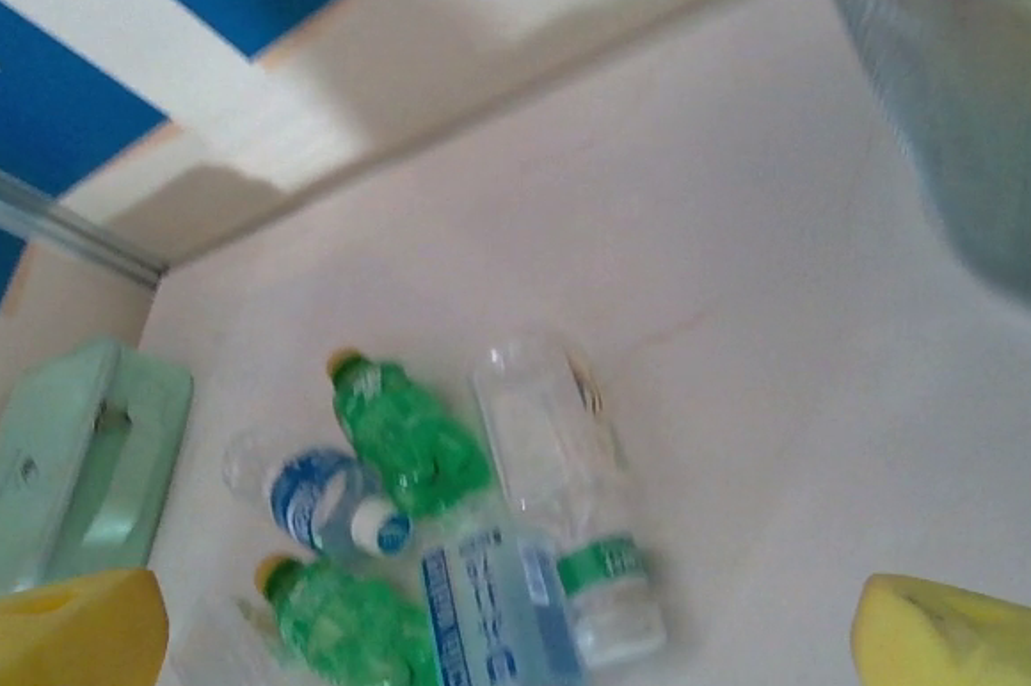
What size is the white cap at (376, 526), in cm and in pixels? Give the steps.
Real size ≈ 3.4 cm
Opposite edges: (351, 526), (409, 526)
Apparent size = 409 − 351 = 58 px
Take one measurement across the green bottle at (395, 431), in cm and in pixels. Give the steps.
Real size ≈ 5.8 cm
Opposite edges: (360, 459), (436, 399)
Apparent size = √((436 − 360)² + (459 − 399)²) = 97 px
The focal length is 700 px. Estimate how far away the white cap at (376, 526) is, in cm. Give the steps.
Distance = focal length × real size / apparent size = 700 × 3.4 / 58 = 41.0 cm
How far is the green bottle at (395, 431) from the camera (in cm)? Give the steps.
Distance = focal length × real size / apparent size = 700 × 5.8 / 97 = 41.9 cm
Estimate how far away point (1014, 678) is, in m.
0.067
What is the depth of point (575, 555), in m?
0.318
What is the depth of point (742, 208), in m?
0.388
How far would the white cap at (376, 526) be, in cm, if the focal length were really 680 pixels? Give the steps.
Distance = focal length × real size / apparent size = 680 × 3.4 / 58 = 39.9 cm
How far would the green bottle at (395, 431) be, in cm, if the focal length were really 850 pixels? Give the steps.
Distance = focal length × real size / apparent size = 850 × 5.8 / 97 = 50.8 cm
